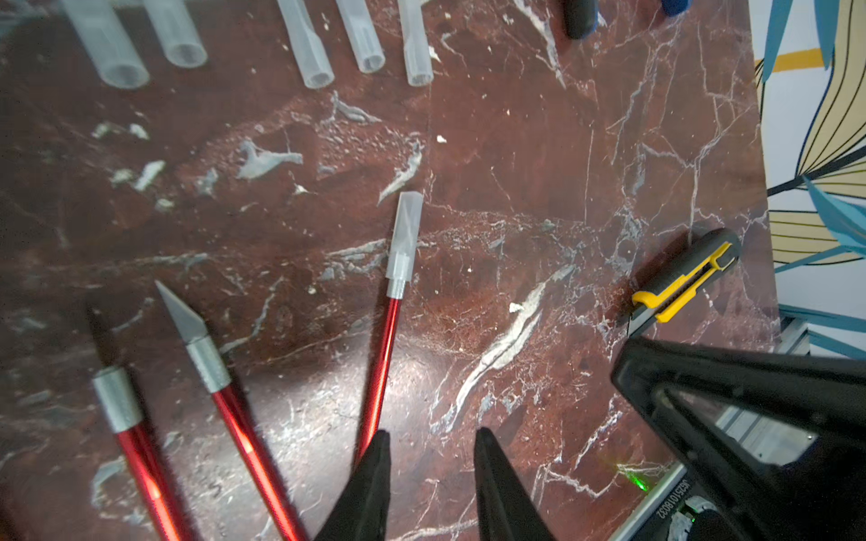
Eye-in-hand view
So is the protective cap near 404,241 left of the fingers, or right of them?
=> In the photo, the protective cap near 404,241 is found to the left of the gripper.
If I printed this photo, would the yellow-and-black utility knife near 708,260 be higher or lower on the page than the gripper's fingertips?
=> The yellow-and-black utility knife near 708,260 is higher in the photo.
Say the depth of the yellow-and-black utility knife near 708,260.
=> The camera's distance to the yellow-and-black utility knife near 708,260 comes out to 24.2 cm.
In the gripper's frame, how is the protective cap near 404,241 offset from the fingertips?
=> Measured from the fingertips in the tool frame, the protective cap near 404,241 lies 1.3 cm left, 3.1 cm up and 8.1 cm forward.
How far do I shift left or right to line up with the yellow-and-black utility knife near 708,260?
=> The side-to-side move that centers the gripper on the yellow-and-black utility knife near 708,260 is 22.3 cm right.
